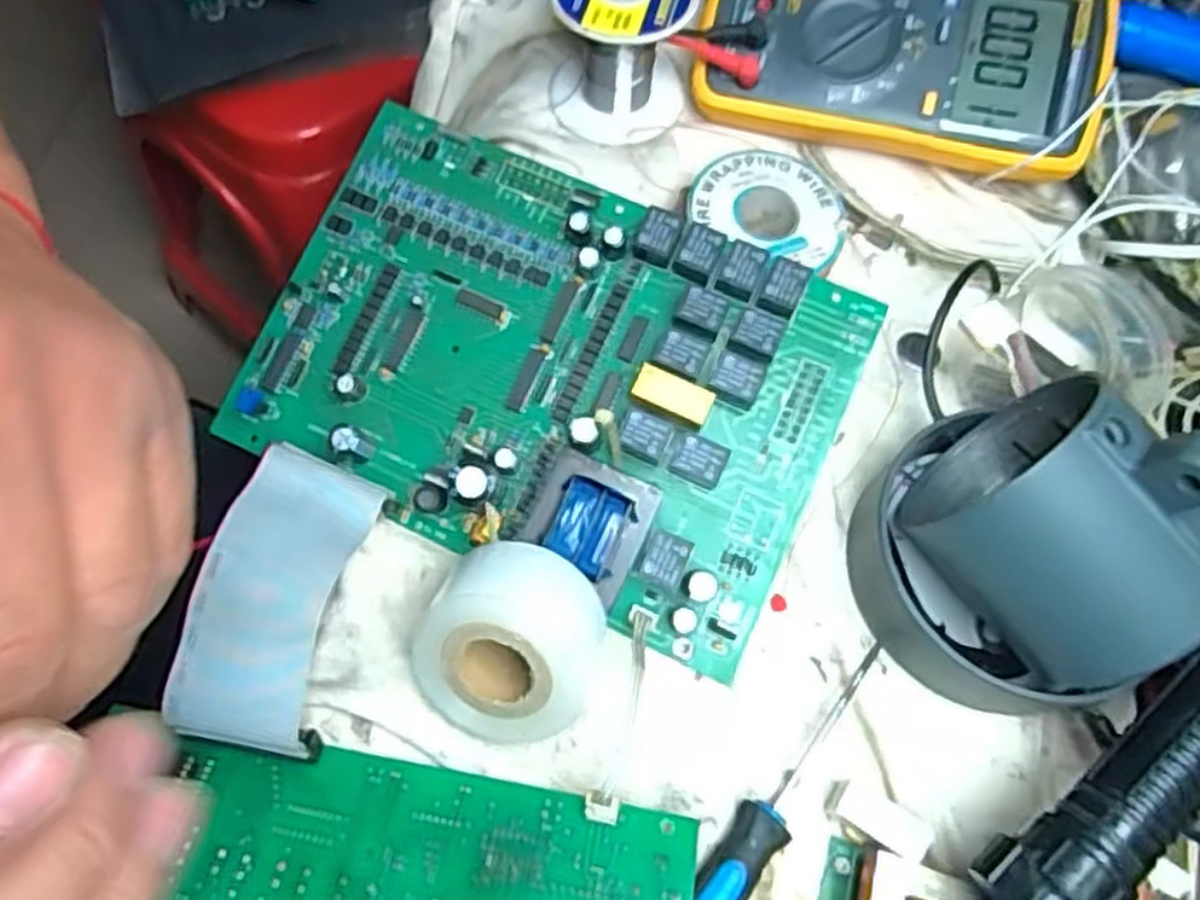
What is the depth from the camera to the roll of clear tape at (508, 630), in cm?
30.7
